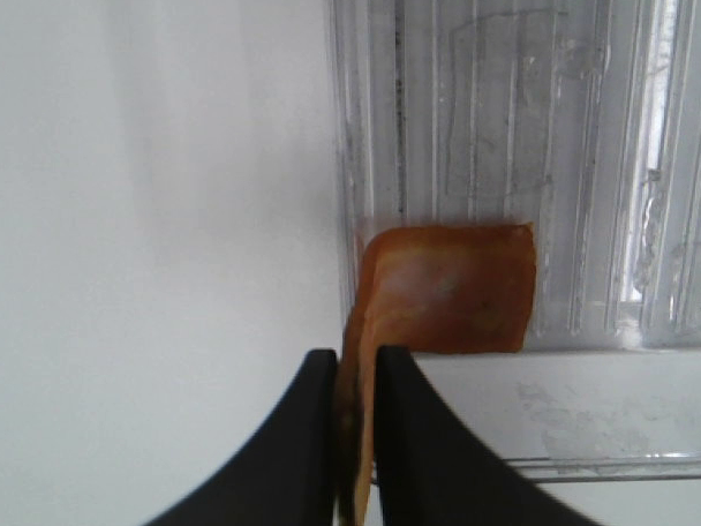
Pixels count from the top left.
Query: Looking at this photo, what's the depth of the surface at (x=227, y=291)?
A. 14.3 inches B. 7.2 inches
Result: B.
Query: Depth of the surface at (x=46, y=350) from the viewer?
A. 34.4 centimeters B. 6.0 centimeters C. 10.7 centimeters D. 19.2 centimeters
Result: D.
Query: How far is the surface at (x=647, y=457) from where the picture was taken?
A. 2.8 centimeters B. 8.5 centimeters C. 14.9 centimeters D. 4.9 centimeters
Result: C.
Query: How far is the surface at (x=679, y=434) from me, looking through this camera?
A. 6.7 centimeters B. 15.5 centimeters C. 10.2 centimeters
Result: B.
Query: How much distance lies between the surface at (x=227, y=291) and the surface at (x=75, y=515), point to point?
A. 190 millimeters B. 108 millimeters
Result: B.
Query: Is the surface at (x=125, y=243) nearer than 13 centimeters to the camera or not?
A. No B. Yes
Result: A.
